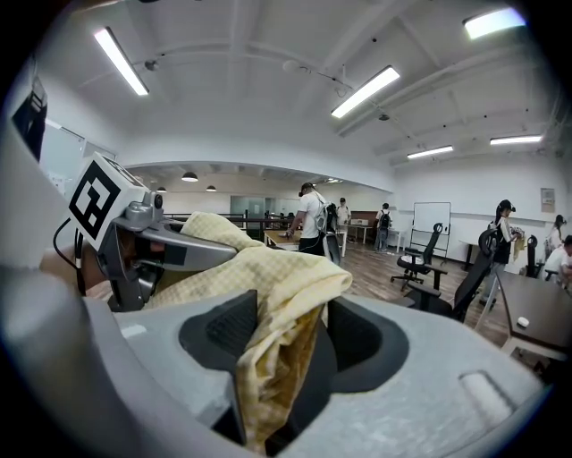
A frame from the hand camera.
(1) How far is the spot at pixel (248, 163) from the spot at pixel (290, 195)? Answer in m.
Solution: 4.58
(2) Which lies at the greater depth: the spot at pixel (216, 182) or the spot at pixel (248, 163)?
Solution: spot at pixel (216, 182)
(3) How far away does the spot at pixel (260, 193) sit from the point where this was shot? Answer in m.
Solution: 6.95
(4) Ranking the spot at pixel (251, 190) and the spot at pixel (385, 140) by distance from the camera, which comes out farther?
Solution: spot at pixel (251, 190)
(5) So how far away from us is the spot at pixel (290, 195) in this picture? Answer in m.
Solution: 7.37
